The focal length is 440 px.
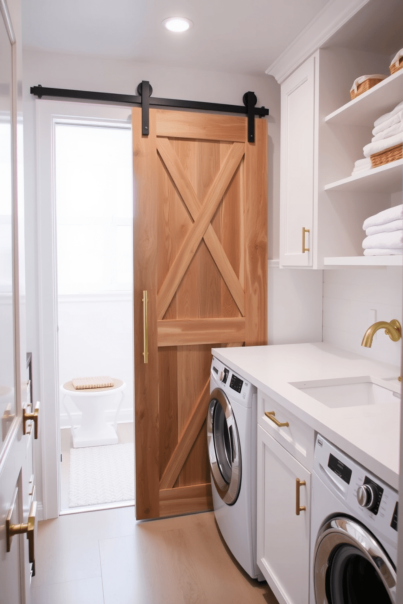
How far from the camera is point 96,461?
129 inches

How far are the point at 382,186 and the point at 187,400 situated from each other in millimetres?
1512

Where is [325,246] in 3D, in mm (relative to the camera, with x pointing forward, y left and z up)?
(2070, -581, 258)

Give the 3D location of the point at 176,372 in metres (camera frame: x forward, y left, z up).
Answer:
(2.52, 0.14, -0.40)

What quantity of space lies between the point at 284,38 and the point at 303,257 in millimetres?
1097

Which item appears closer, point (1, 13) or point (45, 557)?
point (1, 13)

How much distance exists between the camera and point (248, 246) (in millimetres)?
2543

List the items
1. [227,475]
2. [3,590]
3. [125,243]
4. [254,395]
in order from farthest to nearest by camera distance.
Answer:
[125,243], [227,475], [254,395], [3,590]

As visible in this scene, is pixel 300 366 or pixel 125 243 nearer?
pixel 300 366

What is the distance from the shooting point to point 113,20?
2004 mm

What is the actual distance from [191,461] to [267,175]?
1.73m

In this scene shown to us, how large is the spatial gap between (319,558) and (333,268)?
1174 millimetres

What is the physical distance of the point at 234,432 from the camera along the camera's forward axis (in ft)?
6.63

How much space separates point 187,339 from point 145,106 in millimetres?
1284

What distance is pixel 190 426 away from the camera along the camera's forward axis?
2.55 meters

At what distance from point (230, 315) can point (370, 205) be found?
0.96m

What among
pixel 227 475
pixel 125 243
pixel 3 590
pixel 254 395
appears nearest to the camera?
pixel 3 590

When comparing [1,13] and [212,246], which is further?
[212,246]

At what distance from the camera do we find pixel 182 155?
96.7 inches

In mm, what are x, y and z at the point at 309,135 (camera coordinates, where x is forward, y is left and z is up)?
(2102, -512, 792)

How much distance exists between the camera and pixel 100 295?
393 cm

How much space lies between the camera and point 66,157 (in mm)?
3871

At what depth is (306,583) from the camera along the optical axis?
1.41 meters
